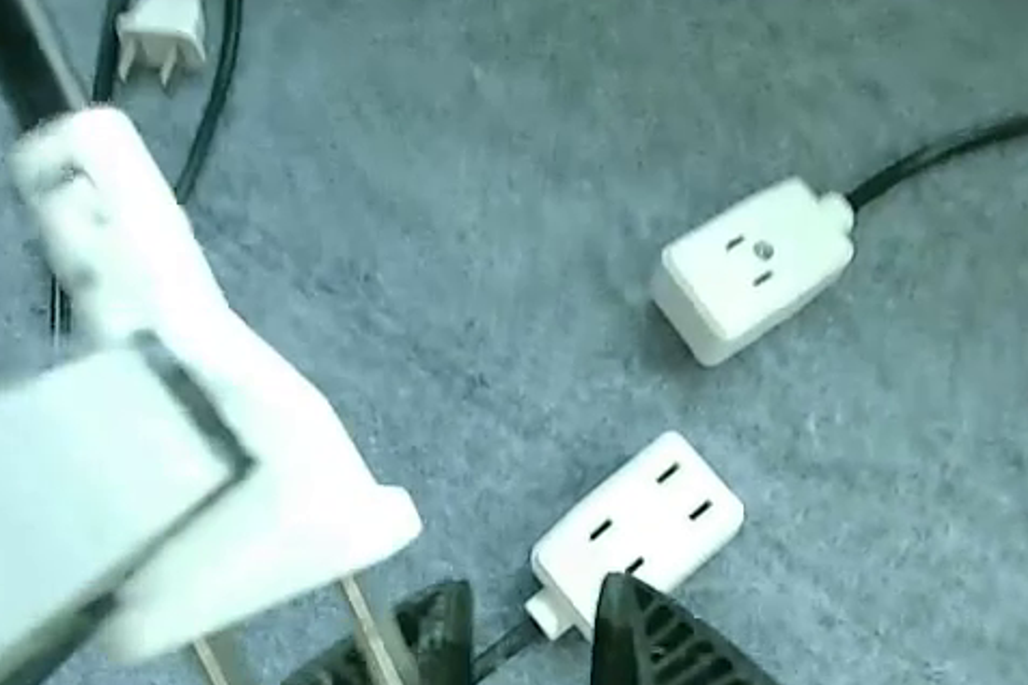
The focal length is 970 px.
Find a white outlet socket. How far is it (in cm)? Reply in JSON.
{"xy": [641, 524], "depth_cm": 22.8}
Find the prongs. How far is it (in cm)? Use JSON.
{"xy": [386, 666], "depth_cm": 9.6}
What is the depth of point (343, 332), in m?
0.255
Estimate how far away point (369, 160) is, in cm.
26.4
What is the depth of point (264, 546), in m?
0.079
